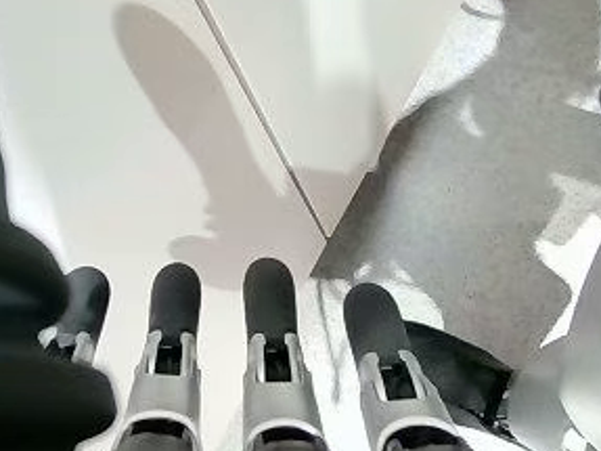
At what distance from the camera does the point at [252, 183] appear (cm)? The camera is 33.3 cm from the point at [252, 183].
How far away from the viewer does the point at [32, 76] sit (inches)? Roughly 6.1 in.
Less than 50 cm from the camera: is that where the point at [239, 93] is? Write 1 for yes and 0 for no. 1
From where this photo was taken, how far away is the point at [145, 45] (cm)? The camera is 19.3 cm from the point at [145, 45].
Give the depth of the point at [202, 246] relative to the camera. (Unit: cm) Looks like 31.1 cm.
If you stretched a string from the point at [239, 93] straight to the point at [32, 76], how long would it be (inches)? They're about 4.8 in apart.
